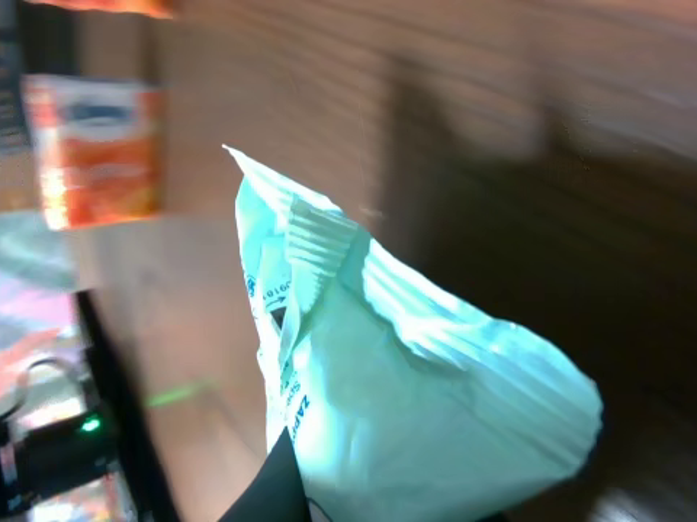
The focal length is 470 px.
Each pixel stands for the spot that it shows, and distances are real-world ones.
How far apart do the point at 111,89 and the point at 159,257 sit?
0.332 ft

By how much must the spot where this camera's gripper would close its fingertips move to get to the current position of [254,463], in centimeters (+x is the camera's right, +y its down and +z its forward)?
(-4.3, 5.7, 11.8)

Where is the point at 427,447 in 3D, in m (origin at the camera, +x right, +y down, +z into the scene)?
(0.011, 0.025, 0.063)

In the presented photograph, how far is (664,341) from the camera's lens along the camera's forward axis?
68 mm

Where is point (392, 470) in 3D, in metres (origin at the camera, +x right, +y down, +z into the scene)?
(0.006, 0.028, 0.063)

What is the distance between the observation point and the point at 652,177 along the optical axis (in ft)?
0.214

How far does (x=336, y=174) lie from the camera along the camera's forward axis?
126 mm

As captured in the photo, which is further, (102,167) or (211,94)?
(102,167)

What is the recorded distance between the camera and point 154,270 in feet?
0.980

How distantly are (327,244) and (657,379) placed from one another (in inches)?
2.26

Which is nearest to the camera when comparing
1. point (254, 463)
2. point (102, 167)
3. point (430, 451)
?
point (430, 451)

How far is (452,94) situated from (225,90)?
0.355 feet

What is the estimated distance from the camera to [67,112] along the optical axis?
0.216m

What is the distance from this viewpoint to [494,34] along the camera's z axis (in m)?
0.081

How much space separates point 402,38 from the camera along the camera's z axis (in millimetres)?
99

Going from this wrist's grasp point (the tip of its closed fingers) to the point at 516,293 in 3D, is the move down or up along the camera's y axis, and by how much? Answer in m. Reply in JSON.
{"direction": "up", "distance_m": 0.028}

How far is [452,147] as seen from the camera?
9.3cm

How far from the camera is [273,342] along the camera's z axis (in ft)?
0.295

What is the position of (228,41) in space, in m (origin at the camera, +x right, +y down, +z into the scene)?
(-0.042, -0.077, 0.163)

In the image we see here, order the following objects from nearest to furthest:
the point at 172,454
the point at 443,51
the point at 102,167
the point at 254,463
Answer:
the point at 443,51
the point at 254,463
the point at 102,167
the point at 172,454

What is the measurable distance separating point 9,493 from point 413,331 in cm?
45.4

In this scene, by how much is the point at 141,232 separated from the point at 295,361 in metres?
0.267

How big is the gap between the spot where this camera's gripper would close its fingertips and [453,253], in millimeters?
42

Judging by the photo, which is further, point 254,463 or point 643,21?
point 254,463

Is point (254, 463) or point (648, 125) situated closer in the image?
point (648, 125)

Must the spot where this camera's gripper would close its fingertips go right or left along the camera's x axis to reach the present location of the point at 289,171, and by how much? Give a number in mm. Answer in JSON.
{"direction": "left", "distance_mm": 19}
